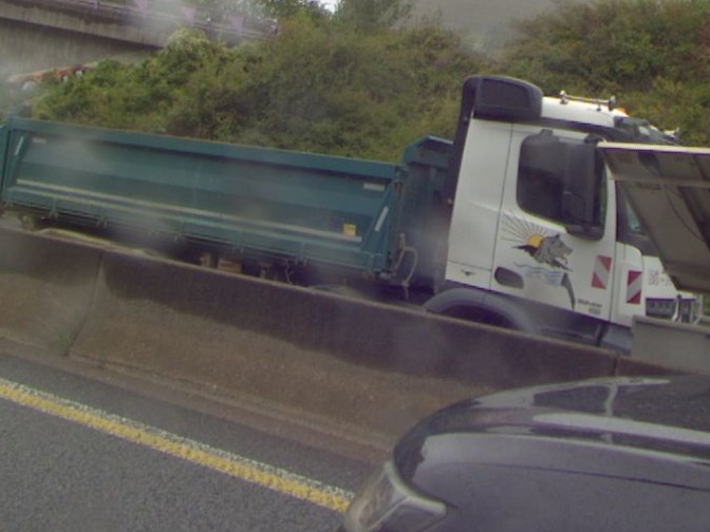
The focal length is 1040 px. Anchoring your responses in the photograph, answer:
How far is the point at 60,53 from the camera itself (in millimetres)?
49245

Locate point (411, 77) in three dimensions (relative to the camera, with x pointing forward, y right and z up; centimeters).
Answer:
(4224, 234, 746)

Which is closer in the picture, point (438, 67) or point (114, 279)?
point (114, 279)

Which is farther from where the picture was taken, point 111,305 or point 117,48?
point 117,48

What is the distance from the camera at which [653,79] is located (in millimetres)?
38931

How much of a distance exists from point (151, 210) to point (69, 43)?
39.8 metres

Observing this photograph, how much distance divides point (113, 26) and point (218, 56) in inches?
361

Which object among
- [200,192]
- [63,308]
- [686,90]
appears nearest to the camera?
[63,308]

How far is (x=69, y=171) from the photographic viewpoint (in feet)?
42.4

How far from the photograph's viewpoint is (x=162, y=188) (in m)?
12.1

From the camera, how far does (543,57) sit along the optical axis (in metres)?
39.6

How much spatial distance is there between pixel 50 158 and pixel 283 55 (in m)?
27.8

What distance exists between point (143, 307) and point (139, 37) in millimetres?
42897

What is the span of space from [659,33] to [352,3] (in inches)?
1151

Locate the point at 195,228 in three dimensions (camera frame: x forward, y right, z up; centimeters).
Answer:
(1165, -175, 41)

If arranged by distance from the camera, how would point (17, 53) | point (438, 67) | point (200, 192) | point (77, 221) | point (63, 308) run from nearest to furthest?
point (63, 308), point (200, 192), point (77, 221), point (438, 67), point (17, 53)

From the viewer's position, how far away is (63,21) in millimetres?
48102

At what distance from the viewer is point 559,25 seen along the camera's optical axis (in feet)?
132

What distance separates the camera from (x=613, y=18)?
132ft

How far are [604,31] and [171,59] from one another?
18915 mm

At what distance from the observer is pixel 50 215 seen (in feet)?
43.3

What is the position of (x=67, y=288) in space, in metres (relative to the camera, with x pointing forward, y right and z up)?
(8.03, -2.17, -0.16)

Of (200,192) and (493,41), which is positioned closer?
(200,192)
